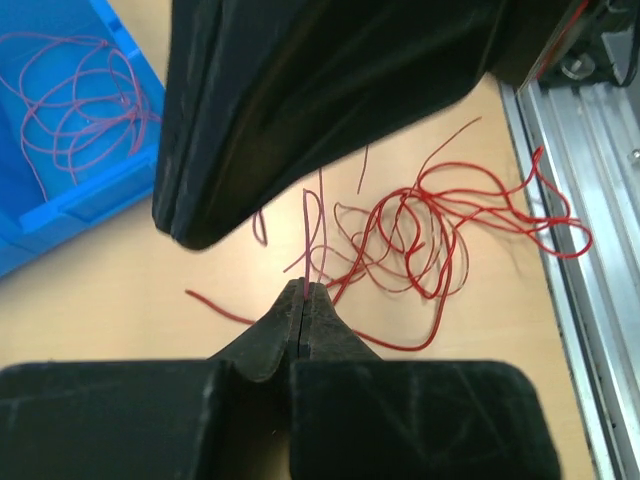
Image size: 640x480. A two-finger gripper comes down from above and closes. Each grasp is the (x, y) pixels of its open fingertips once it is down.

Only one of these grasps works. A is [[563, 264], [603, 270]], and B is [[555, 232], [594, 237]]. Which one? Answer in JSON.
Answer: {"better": "B", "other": "finger_hits_object"}

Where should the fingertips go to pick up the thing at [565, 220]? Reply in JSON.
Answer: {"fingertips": [[552, 245], [573, 273]]}

